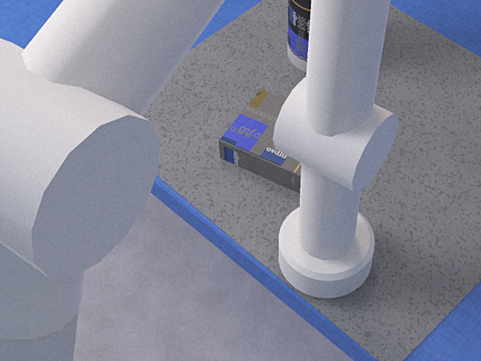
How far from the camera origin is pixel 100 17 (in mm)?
276

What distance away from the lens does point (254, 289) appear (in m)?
1.410

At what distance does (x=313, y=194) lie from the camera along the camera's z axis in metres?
0.609

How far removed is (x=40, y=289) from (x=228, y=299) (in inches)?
43.93

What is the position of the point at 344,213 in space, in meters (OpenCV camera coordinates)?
(0.077, 0.025, 0.622)

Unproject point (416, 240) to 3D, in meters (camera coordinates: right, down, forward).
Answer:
(0.150, 0.051, 0.719)

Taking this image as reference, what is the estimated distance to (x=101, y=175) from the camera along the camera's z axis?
266mm

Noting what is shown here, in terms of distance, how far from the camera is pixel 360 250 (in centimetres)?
67.4

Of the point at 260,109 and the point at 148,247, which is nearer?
the point at 260,109

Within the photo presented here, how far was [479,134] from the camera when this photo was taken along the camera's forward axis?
788mm

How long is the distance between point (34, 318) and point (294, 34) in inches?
22.20

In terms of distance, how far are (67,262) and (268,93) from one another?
1.761 ft

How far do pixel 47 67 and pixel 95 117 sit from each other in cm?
2.9

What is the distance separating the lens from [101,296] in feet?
4.628

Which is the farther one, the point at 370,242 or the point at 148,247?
the point at 148,247

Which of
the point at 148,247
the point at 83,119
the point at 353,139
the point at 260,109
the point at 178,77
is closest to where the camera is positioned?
the point at 83,119

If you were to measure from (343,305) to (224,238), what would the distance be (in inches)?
4.69

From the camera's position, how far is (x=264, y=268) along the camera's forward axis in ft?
2.326

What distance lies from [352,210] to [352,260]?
61mm

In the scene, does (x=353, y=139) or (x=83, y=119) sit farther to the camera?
(x=353, y=139)

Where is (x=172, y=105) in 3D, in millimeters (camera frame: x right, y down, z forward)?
(-66, -73, 824)

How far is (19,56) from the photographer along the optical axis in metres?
0.278

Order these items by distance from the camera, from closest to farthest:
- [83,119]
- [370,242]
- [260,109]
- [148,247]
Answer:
1. [83,119]
2. [370,242]
3. [260,109]
4. [148,247]
